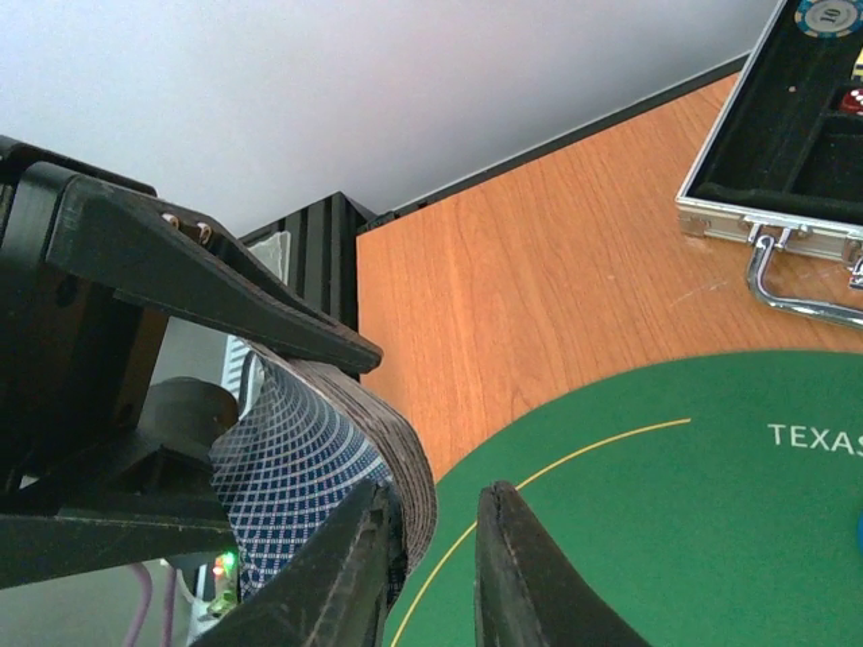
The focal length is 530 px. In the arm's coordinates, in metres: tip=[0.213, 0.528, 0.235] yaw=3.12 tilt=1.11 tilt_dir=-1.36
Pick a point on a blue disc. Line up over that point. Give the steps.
Blue disc: pixel (840, 23)
Where the gripper would land: (624, 604)
Gap right in the image ~ 0.203 m
Gap up in the image ~ 0.328 m
Image right, in the arm's axes = (cos(yaw), sin(yaw)) = (cos(3.12), sin(3.12)) = (-1.000, 0.022)
Image up, in the arm's axes = (-sin(yaw), cos(yaw)) = (-0.022, -1.000)
Move = gap right * image right + gap up * image up = 0.203 * (-1.000, 0.022) + 0.328 * (-0.022, -1.000) = (-0.210, -0.324) m
Target = tip + move = (0.213, 0.528) + (-0.210, -0.324) = (0.003, 0.204) m
Length of the move = sqrt((-0.210)**2 + (-0.324)**2) = 0.386 m
Lined up before the move (within 0.02 m)? 0.386 >= 0.02, so no
